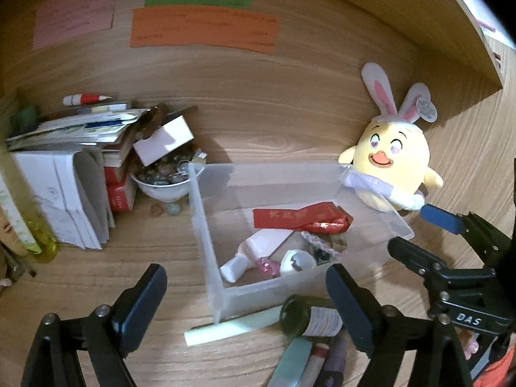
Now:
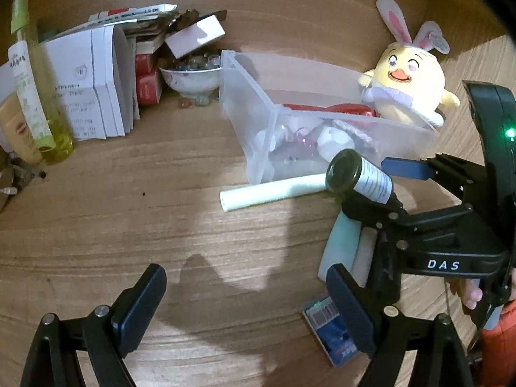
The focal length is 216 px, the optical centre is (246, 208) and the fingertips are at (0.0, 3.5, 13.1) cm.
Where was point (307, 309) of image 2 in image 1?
out of view
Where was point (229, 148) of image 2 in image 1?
[195, 274]
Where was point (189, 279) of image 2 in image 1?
out of view
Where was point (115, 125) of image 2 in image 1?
[92, 240]
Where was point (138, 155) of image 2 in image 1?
[114, 275]
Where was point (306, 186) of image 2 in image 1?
[262, 321]
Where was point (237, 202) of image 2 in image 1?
[198, 341]
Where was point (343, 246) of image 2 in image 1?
[288, 374]
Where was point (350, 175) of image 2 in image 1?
[298, 324]
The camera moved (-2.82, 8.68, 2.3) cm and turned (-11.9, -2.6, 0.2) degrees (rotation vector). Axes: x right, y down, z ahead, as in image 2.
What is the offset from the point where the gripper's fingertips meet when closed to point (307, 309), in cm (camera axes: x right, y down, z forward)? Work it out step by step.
Match in image 1: out of view, so can't triangulate
Estimated depth ~ 12.2 cm
Right of the camera ~ 3.9 cm
Down from the camera ~ 6.5 cm
From the fingertips = (right, down, depth) - fingertips = (3.9, 6.5, 12.2) - (0.0, 3.5, 13.1) = (3.9, 3.0, -0.9) cm
Would closing now pinch that exact spot? no
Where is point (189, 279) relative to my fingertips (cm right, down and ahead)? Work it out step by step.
Match in image 1: out of view, so can't triangulate
Estimated depth ~ 13.3 cm
Right of the camera ~ -3.7 cm
Down from the camera ~ 4.7 cm
From the fingertips = (right, down, depth) - fingertips = (-3.7, 4.7, 13.3) - (0.0, 3.5, 13.1) = (-3.7, 1.2, 0.2) cm
Would closing now pinch that exact spot? maybe
